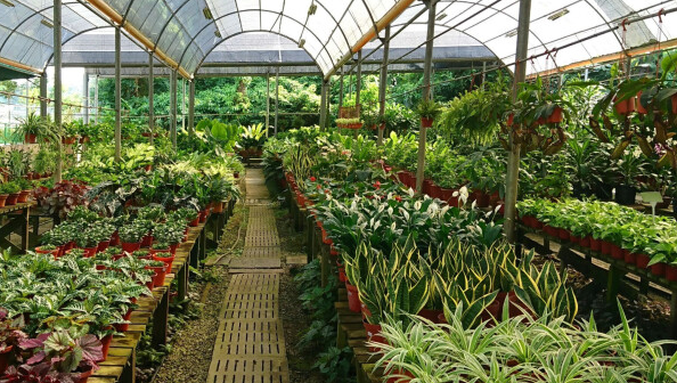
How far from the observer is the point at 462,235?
396 centimetres

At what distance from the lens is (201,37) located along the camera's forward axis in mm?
18042

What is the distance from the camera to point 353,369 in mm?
4123

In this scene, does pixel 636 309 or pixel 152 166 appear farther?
pixel 152 166

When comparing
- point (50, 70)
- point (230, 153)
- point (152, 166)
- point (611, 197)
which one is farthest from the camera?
point (50, 70)

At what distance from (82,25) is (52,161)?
10.5 metres

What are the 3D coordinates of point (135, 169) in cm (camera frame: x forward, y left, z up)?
(831, 291, 32)

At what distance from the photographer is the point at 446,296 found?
2.81 metres

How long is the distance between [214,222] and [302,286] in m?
2.57

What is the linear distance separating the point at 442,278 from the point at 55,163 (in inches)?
263

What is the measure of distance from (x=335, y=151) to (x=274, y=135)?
12783mm

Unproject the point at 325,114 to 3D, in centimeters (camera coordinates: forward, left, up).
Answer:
(1977, 47, 256)

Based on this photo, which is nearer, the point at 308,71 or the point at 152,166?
the point at 152,166

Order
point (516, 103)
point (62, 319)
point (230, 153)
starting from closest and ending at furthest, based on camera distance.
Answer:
point (62, 319) → point (516, 103) → point (230, 153)

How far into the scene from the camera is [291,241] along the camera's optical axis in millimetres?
8932

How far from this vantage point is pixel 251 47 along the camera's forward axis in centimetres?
2054

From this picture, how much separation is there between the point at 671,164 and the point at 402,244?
1.55 meters

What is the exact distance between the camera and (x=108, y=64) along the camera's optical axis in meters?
18.8

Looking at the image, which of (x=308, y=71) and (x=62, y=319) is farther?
(x=308, y=71)

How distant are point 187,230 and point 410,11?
34.2ft

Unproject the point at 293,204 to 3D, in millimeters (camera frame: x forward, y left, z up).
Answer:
(9930, 766, -213)

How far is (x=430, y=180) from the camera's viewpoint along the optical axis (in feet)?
28.6

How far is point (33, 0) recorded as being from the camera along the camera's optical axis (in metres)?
13.2
